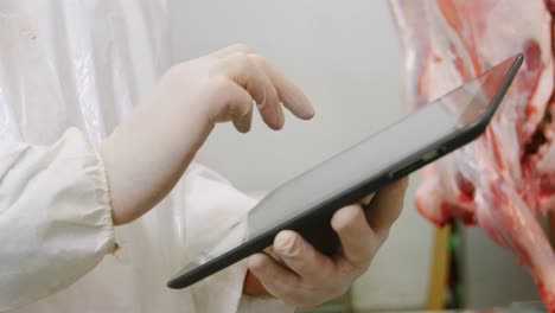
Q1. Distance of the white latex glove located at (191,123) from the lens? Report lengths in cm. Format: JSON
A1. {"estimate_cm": 60.7}

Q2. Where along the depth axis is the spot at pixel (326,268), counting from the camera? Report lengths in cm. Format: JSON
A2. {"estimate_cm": 63.6}

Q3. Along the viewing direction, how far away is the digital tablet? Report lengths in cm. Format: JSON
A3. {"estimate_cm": 52.6}

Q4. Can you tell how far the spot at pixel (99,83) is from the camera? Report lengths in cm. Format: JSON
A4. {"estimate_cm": 77.2}

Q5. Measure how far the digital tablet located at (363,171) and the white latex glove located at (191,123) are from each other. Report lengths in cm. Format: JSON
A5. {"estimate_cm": 13.6}

